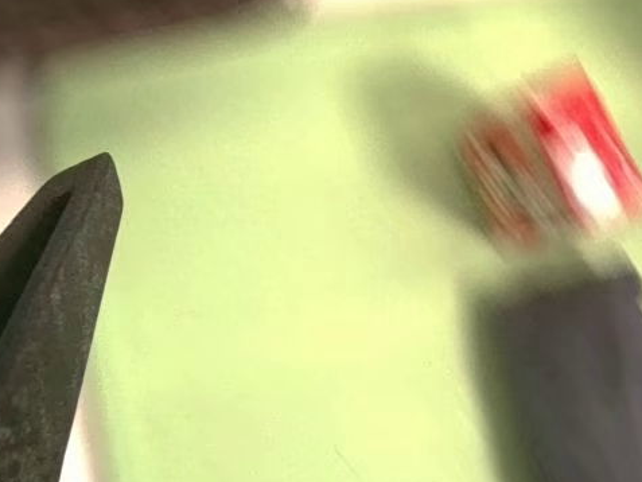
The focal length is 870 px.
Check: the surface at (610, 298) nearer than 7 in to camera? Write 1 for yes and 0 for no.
0
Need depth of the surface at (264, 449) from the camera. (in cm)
34.1 cm
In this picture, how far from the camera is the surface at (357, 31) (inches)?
14.3 in
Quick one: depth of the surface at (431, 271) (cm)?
36.0 cm
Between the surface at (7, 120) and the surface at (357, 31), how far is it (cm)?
14.4 cm
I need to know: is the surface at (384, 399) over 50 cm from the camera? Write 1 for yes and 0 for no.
0
